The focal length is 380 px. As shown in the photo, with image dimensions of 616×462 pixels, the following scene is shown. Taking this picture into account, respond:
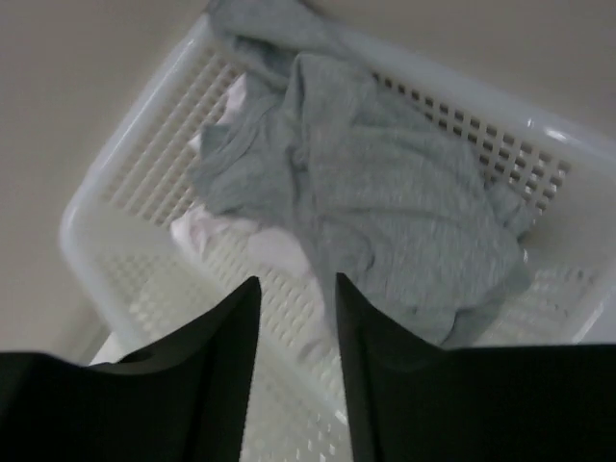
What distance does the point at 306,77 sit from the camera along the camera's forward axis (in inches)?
9.38

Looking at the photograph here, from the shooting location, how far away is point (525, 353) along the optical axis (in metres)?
0.033

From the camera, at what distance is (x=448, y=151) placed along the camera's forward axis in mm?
224

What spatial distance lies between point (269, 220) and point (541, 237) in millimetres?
198

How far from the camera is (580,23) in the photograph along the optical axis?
5.58 inches

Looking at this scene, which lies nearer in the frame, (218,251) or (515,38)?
(515,38)

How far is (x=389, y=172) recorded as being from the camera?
0.770 ft

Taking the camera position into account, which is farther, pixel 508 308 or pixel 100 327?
pixel 100 327

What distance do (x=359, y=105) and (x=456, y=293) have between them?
13.3 centimetres

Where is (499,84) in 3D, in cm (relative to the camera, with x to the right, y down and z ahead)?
(10.1, -8.0, 19.9)

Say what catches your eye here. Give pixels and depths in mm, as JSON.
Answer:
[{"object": "white garment", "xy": [274, 252], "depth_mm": 330}, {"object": "white basket", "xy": [115, 164], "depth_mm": 318}, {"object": "grey T-shirt", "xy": [385, 202], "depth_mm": 244}]

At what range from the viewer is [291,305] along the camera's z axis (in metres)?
0.321

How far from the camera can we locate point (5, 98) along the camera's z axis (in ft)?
0.829

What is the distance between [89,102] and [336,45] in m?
0.197

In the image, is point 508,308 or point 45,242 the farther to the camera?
point 45,242

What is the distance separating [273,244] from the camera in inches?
12.97

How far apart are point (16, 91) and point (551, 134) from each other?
330mm

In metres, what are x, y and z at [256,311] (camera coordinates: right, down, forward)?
(-0.019, 0.028, 0.136)
